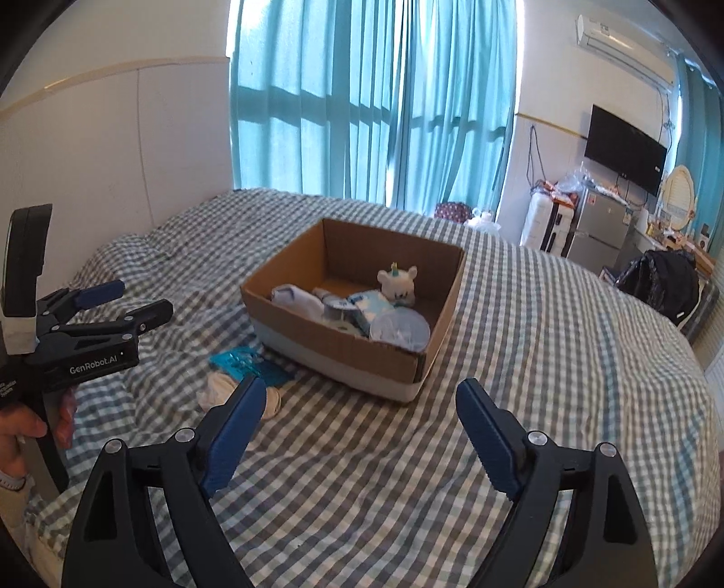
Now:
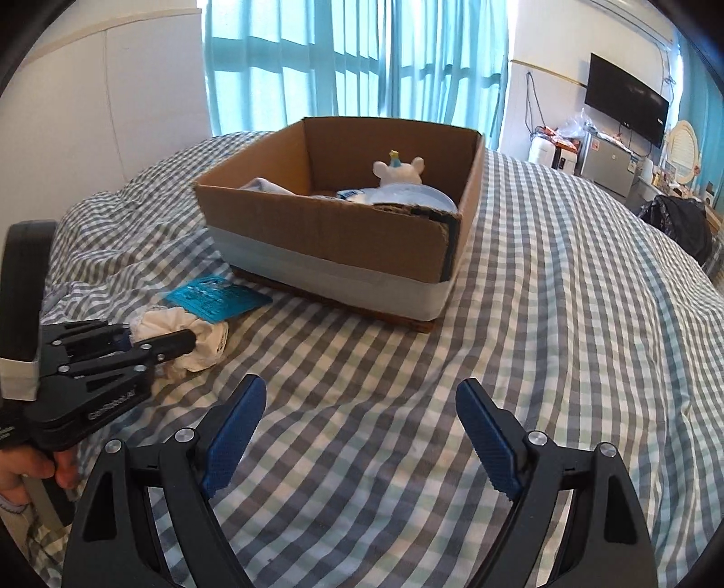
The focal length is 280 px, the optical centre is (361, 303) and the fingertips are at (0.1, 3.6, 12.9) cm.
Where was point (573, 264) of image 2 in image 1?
[527, 355]
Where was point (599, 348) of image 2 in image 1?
[532, 423]
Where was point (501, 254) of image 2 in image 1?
[470, 346]
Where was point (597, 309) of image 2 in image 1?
[541, 391]
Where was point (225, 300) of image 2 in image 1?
[261, 373]
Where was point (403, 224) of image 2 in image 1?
[390, 355]
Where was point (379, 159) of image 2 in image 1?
[382, 265]
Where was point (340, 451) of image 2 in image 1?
[344, 482]
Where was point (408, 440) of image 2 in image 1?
[386, 478]
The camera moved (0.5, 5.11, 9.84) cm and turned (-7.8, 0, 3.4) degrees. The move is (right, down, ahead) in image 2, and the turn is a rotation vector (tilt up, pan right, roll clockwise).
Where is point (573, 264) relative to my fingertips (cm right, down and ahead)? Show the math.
Same point in image 1: (527, 355)
Lens distortion: too large to triangulate
Estimated depth ≈ 22.3 cm
Right of the camera ≈ 21.6 cm
Down from the camera ≈ -4.0 cm
Offset = (right, down, depth) - fingertips = (21.6, -4.0, 22.3) - (0.1, 3.6, 12.9) = (21.5, -7.6, 9.4) cm
Is that point where the fingertips would close? no
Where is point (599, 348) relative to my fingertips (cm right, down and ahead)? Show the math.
Same point in image 1: (532, 423)
Lens distortion: too large to triangulate
Estimated depth ≈ 16.1 cm
Right of the camera ≈ 19.1 cm
Down from the camera ≈ 3.6 cm
Offset = (right, down, depth) - fingertips = (19.1, 3.6, 16.1) - (0.1, 3.6, 12.9) = (19.0, 0.0, 3.2) cm
Is that point where the fingertips would close? no
